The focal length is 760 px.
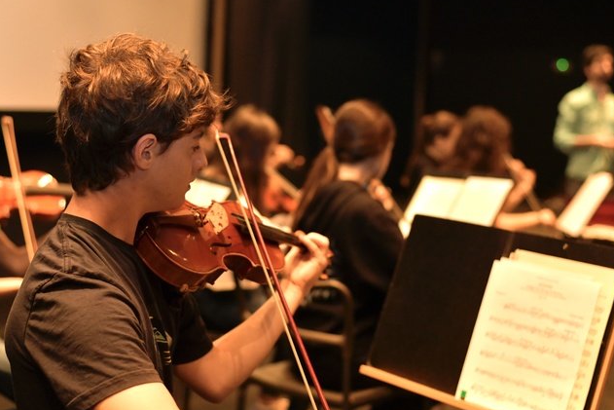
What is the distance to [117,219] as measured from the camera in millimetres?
1164

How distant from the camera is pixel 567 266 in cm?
152

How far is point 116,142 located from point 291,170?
3.69 m

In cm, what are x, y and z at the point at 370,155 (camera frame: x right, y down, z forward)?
(21, -16, 250)

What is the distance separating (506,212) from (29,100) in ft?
7.72

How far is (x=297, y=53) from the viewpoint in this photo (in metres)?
5.49

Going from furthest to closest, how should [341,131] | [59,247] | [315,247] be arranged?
[341,131]
[315,247]
[59,247]

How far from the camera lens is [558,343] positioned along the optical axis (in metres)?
1.47

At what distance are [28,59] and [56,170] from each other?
58 cm

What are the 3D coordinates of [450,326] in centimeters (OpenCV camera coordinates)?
(31, 27, 166)

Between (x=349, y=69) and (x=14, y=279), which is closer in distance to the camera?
(x=14, y=279)

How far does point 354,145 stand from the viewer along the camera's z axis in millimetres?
2500

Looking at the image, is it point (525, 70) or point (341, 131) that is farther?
point (525, 70)

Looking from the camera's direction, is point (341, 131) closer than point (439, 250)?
No

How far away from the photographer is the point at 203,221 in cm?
148

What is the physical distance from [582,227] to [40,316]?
2.84 metres

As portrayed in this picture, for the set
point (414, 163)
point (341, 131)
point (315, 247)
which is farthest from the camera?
point (414, 163)

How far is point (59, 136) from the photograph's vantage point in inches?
46.0

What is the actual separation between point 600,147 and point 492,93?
3.10 m

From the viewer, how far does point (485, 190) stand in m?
2.82

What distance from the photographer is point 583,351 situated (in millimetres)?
1437

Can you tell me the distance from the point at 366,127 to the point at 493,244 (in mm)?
939

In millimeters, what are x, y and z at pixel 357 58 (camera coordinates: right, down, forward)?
(497, -1433, 7469)
